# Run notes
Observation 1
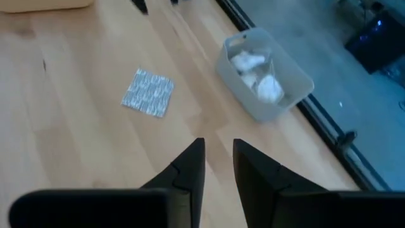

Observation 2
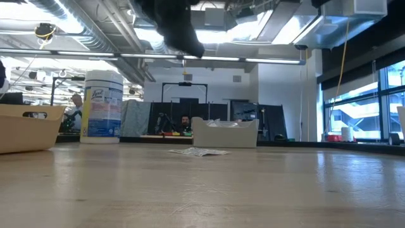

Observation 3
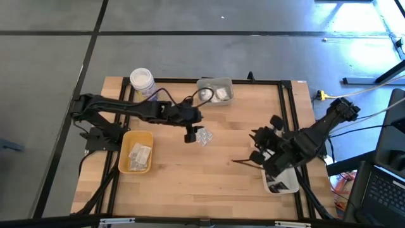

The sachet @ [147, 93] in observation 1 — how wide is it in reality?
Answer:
About 8.3 cm.
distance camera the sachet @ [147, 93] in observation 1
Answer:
About 41.0 cm.
